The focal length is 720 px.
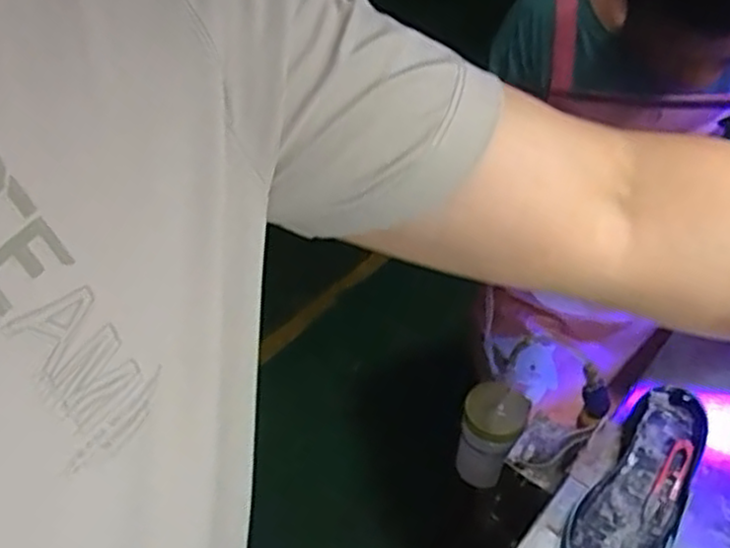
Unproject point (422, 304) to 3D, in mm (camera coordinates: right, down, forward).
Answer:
(149, 79, 1850)

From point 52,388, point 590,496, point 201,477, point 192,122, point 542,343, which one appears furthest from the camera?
point 542,343

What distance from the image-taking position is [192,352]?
256 millimetres

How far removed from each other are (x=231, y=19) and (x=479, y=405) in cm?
69.0

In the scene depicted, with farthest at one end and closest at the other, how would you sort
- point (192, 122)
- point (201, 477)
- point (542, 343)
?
point (542, 343) > point (201, 477) > point (192, 122)

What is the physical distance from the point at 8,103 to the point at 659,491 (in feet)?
2.31

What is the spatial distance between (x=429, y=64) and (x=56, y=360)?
0.18 metres

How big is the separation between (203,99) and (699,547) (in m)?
0.68

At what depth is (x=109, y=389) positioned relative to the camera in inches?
9.20

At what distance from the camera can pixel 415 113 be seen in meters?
0.28

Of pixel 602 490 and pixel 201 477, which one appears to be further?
pixel 602 490

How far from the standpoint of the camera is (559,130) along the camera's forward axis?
1.059ft

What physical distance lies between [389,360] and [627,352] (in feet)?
2.95

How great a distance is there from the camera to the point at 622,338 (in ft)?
3.46

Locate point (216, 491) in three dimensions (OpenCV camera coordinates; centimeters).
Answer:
(-5.9, 8.7, 28.5)

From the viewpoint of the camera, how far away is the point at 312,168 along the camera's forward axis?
0.938 feet

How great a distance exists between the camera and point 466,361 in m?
1.80

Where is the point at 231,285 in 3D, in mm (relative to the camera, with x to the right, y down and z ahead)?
(-49, 4, 265)

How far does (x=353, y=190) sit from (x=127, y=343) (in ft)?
0.35

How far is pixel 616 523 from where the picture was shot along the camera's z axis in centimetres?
69.6

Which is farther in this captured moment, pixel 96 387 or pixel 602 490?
pixel 602 490

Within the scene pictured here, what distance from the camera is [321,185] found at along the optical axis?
29.0 centimetres
